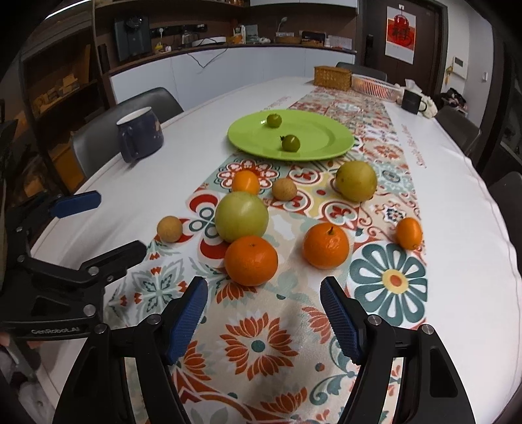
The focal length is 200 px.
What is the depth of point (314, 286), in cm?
15.9
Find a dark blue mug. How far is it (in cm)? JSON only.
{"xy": [140, 134], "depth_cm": 28.7}
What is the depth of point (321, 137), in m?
0.323
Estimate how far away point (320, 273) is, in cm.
16.7
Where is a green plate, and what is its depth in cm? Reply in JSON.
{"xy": [323, 137], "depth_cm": 32.4}
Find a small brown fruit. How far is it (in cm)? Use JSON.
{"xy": [169, 228], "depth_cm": 18.0}
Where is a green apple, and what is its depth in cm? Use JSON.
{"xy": [241, 214], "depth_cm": 16.4}
